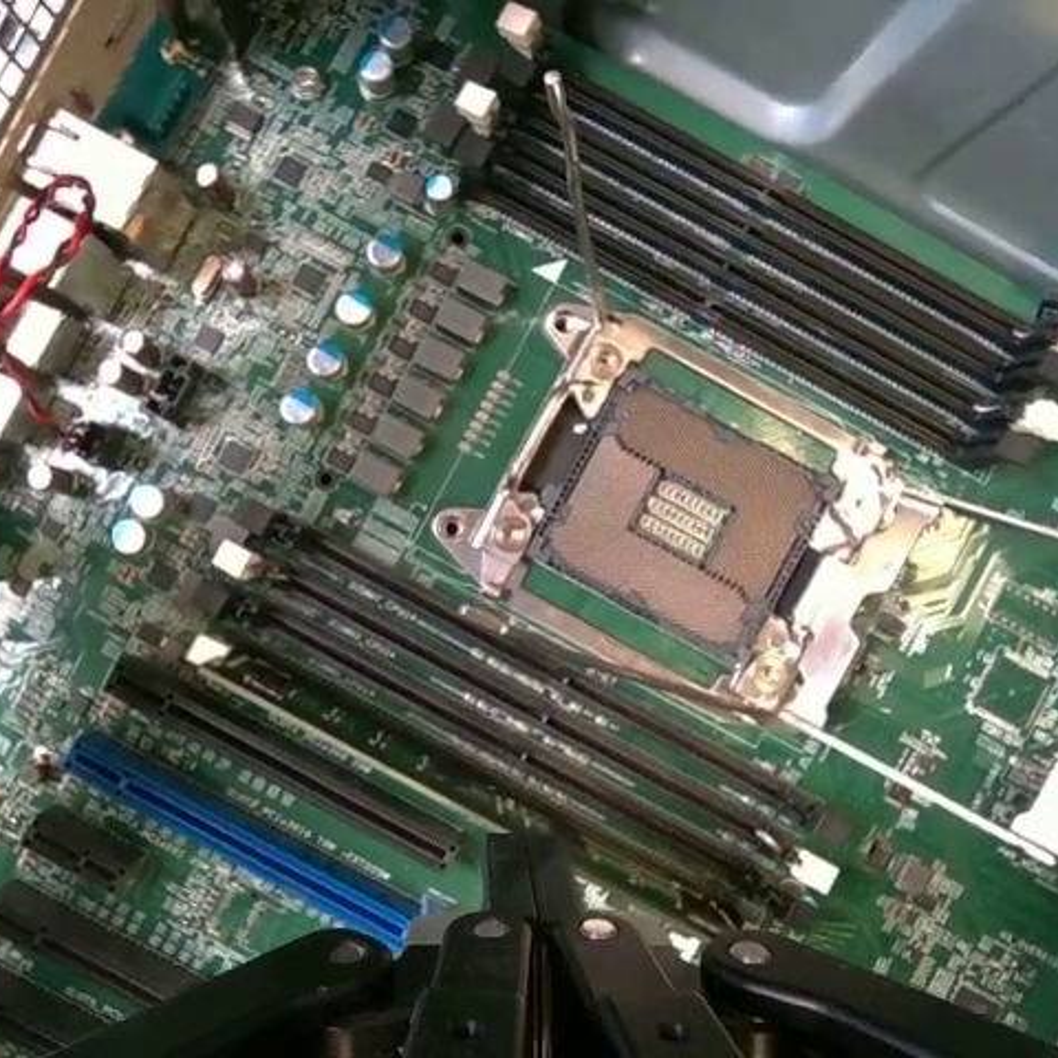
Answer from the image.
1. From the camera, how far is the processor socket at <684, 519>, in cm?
Roughly 20.9 centimetres
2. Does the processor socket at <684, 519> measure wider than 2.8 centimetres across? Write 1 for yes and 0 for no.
1
